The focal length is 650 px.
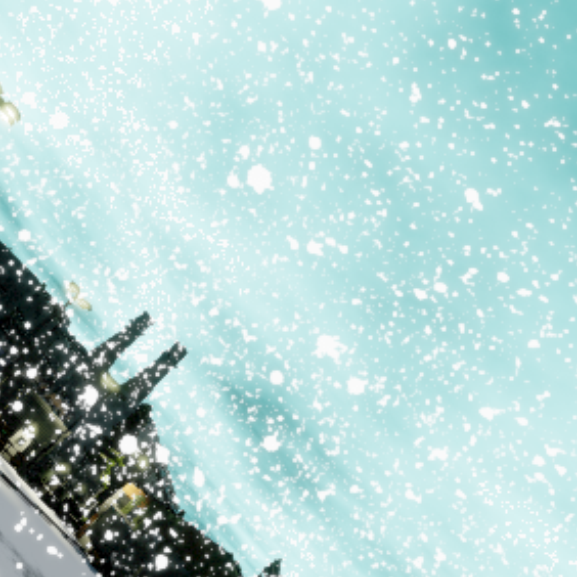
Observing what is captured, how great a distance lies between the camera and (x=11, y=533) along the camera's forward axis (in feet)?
78.9

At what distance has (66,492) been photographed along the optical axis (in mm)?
59217

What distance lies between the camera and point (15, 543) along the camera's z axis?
23.1m

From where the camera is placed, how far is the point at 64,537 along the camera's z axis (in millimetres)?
50203

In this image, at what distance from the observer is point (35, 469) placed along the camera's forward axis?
1973 inches

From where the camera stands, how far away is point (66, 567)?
34.4 m

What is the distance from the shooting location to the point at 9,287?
158 feet

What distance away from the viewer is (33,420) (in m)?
51.4

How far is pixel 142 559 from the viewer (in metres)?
63.0

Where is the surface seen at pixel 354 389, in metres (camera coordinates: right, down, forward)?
(0.62, 1.03, 7.45)

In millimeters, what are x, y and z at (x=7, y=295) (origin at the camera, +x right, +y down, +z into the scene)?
(-21773, 477, 47515)
